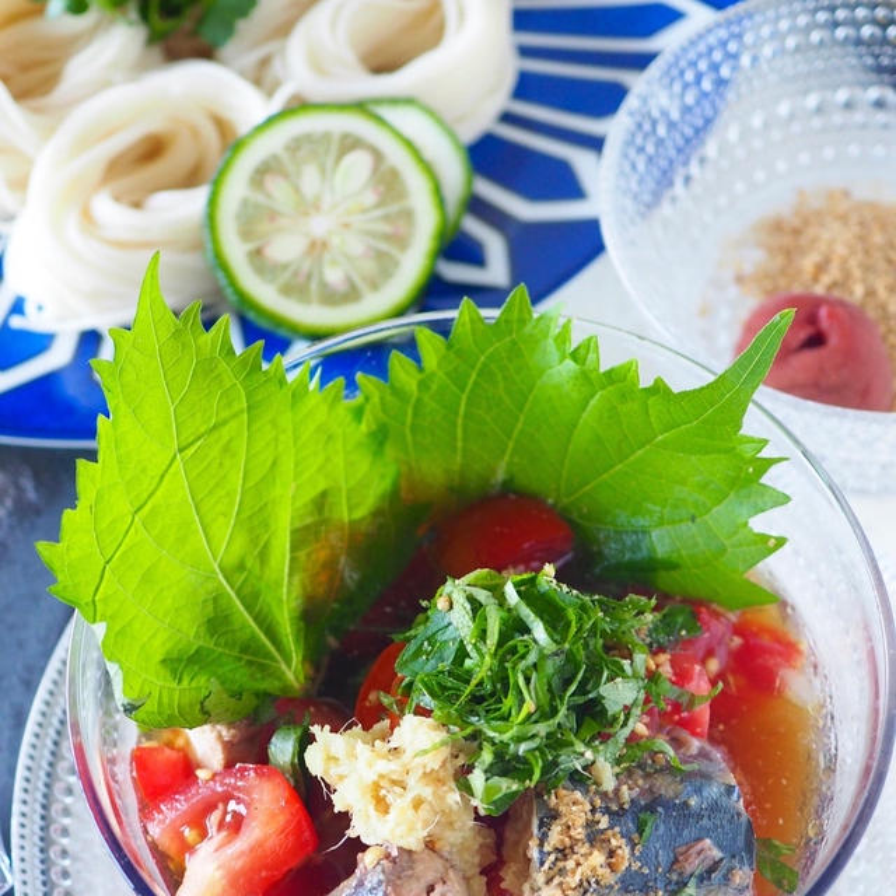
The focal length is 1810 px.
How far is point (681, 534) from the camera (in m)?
0.294
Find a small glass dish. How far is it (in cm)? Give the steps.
Location: (795, 571)
Endpoints: (73, 667), (885, 594)
Apparent span = sqrt((885 - 73)^2 + (667 - 594)^2) = 815 px
Physical span: about 12.8 cm
Depth = focal length * physical span / apparent span = 1810 * 12.8 / 815 = 28.4 cm
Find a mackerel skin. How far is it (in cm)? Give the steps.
Location: (657, 858)
Endpoints: (528, 850), (746, 816)
Apparent span = sqrt((746 - 528)^2 + (850 - 816)^2) = 221 px
Physical span: about 3.1 cm
Depth = focal length * physical span / apparent span = 1810 * 3.1 / 221 = 25.4 cm
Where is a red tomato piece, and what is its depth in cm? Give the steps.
Location: (503, 536)
Endpoints: (436, 542), (571, 529)
Apparent span = sqrt((571 - 436)^2 + (542 - 529)^2) = 136 px
Physical span: about 2.2 cm
Depth = focal length * physical span / apparent span = 1810 * 2.2 / 136 = 29.3 cm
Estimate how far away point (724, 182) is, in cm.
41.7
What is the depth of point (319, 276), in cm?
39.6
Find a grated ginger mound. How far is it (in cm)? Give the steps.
Location: (403, 790)
Endpoints: (312, 725), (493, 858)
Apparent span = sqrt((493 - 312)^2 + (858 - 725)^2) = 225 px
Physical span: about 3.1 cm
Depth = focal length * physical span / apparent span = 1810 * 3.1 / 225 = 24.9 cm
